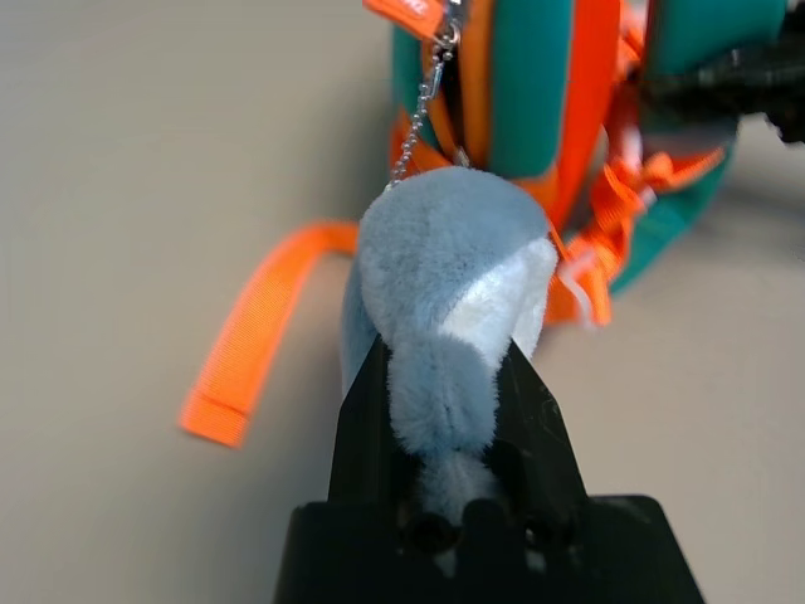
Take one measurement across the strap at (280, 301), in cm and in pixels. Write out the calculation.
Physical span ~ 13.0 cm
Edges: (201, 435), (328, 222)
Apparent span = sqrt((328 - 201)**2 + (435 - 222)**2) = 248 px
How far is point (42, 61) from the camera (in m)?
0.333
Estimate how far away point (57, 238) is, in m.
0.261
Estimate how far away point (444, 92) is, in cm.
18.0
